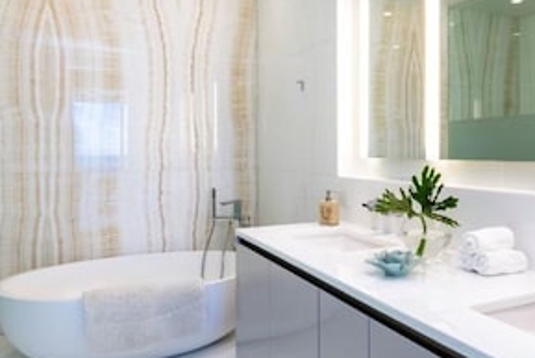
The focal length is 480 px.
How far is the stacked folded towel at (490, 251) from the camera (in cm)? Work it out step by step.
Edge pixels: (460, 258), (527, 258)
Real span ≈ 21.4 cm
Apparent span = 527 − 460 = 67 px
Distance from the camera = focal length × real span / apparent span = 480 × 21.4 / 67 = 153.3 cm
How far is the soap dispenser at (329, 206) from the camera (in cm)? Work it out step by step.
Edge pixels: (329, 190), (329, 226)
Real span ≈ 19.1 cm
Apparent span = 226 − 190 = 36 px
Distance from the camera = focal length × real span / apparent span = 480 × 19.1 / 36 = 254.7 cm
